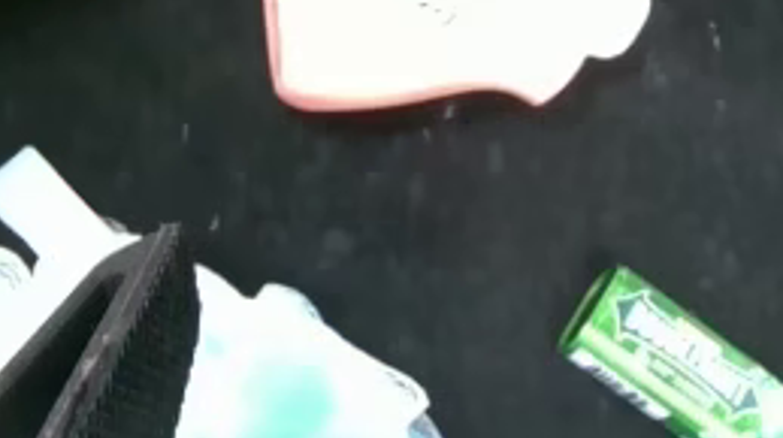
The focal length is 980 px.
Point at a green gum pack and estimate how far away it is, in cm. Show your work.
Position in the image: (648, 351)
Edge pixels: (671, 428), (730, 344)
Size in pixels = sqrt((730 - 671)**2 + (428 - 344)**2) = 103 px
True size ~ 2.9 cm
Depth = focal length * true size / size in pixels = 980 * 2.9 / 103 = 27.6 cm
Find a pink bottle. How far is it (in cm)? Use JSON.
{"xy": [424, 10], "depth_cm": 26.8}
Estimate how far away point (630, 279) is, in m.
0.28
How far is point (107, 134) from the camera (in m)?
0.26
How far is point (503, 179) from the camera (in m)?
0.29
